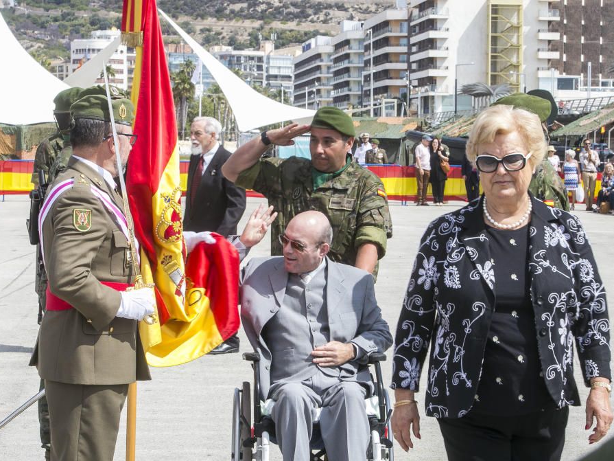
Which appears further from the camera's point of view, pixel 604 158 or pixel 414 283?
pixel 604 158

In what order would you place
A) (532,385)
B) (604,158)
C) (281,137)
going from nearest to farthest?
(532,385)
(281,137)
(604,158)

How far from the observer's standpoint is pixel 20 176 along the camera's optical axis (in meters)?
30.3

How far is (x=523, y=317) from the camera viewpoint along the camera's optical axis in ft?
10.8

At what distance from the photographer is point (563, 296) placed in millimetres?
3300

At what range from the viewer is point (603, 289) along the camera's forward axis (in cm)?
342

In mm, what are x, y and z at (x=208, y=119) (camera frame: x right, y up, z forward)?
(-860, 968, 8379)

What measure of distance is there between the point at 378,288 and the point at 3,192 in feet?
67.6

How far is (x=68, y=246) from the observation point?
3.54 metres

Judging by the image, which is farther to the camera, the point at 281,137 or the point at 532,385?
the point at 281,137

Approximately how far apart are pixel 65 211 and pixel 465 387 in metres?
1.60

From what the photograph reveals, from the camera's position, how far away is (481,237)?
3366 mm

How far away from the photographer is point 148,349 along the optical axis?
13.6 ft

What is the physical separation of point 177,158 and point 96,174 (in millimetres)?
794

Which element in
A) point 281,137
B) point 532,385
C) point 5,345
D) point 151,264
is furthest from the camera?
point 5,345

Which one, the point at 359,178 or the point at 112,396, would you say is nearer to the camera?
the point at 112,396

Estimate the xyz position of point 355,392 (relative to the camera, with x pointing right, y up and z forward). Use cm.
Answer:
(22, -74, 435)

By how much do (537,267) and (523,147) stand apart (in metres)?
0.45

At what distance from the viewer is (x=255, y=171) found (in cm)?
526

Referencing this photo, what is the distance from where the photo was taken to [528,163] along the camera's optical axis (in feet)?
11.2

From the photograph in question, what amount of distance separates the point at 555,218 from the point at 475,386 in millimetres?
670

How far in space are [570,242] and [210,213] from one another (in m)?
5.38

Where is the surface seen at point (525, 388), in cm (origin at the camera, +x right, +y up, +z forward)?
(75, -54, 328)
